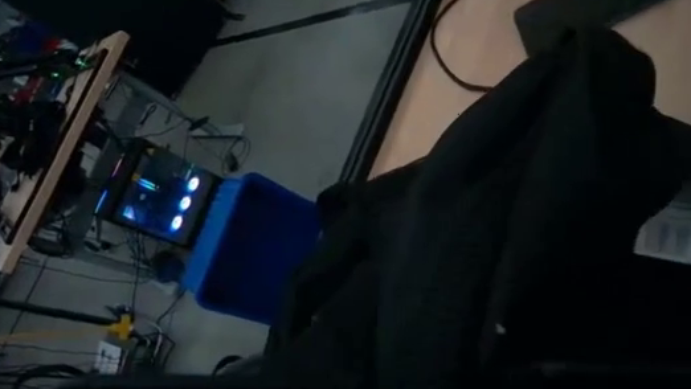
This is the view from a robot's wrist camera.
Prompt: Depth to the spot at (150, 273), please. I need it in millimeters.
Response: 2539 mm

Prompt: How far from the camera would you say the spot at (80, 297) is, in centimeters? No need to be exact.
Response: 297 cm

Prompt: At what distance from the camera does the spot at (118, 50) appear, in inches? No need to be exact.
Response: 82 in

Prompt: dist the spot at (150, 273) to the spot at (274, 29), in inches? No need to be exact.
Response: 73 in

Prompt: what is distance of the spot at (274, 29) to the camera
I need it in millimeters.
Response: 3065 mm

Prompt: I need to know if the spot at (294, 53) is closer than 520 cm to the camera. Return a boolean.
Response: True

